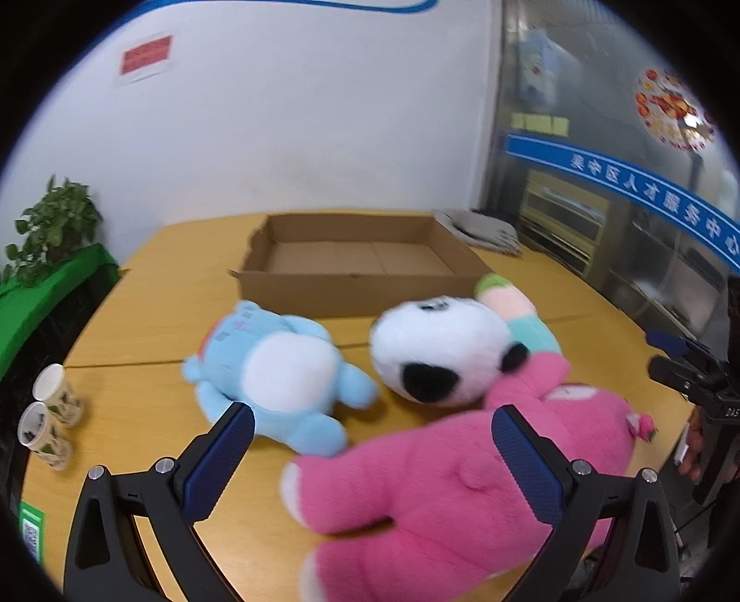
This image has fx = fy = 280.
How far does the pink bear at pixel <463, 521> sit from the cardboard box at pixel <306, 264>?
A: 30.4cm
B: 15.6cm
C: 58.9cm
D: 8.1cm
C: 58.9cm
Does the black-and-white panda measure less than 10cm from side to side?
A: No
B: Yes
A: No
What's the range from the camera to the light blue toy at pixel <278, 364>?
A: 6.3cm
B: 27.8cm
C: 13.2cm
D: 58.3cm
B: 27.8cm
